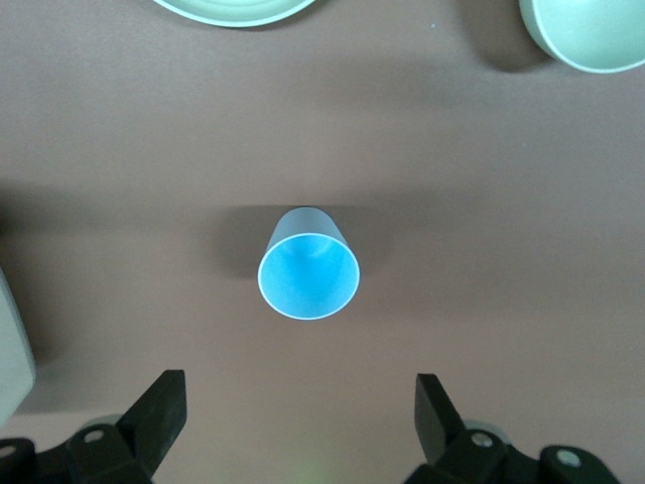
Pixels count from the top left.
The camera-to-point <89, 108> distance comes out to 30.7 centimetres.
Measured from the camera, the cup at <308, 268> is 37.2 centimetres away.
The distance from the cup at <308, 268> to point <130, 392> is 26.1 centimetres.
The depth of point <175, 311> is 39.7 centimetres.
